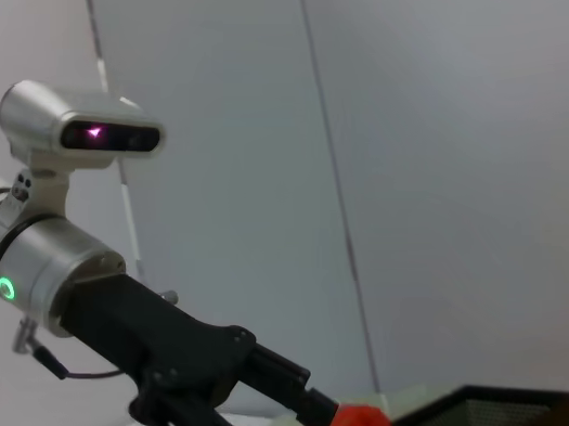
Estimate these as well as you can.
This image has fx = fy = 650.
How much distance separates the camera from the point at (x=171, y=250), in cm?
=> 94.3
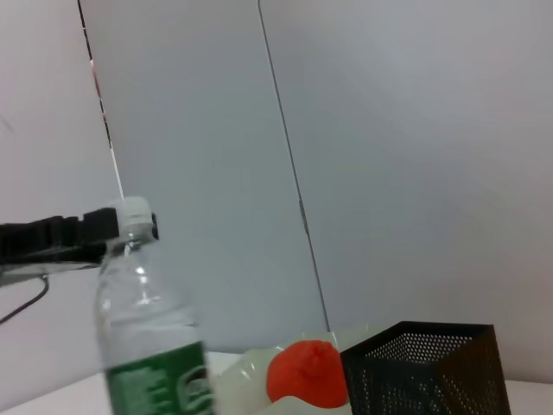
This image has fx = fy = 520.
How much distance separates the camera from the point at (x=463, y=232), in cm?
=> 53.1
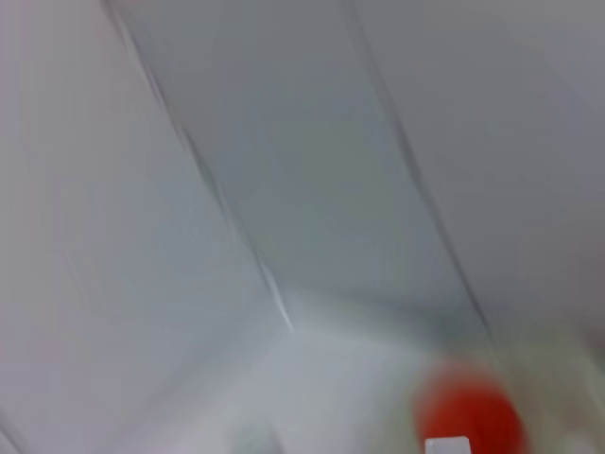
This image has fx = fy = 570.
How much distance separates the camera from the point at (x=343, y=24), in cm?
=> 50.0
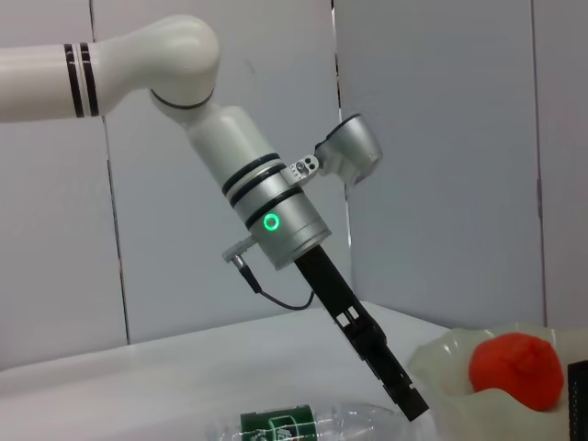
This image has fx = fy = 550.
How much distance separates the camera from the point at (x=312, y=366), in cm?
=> 70.0
